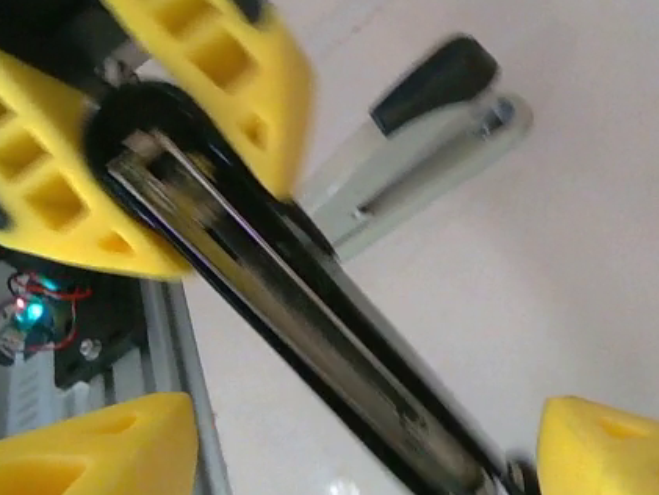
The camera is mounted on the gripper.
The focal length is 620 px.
<question>Point x=102, y=422 and point x=210, y=470: which is further from the camera?</question>
<answer>Point x=210, y=470.</answer>
<question>Point x=360, y=168 and point x=266, y=176: which is further from the camera?</question>
<answer>Point x=360, y=168.</answer>
<question>Point x=415, y=329 and point x=183, y=190: which is further from the camera?</question>
<answer>Point x=415, y=329.</answer>
<question>Camera-to-point x=193, y=32 range, in centimetres? Roughly is fine.</question>
<answer>12 cm.</answer>
<question>In the actual world, point x=415, y=329 is how far from point x=266, y=176, in centimetres? Roughly is fine.</question>
<answer>19 cm.</answer>
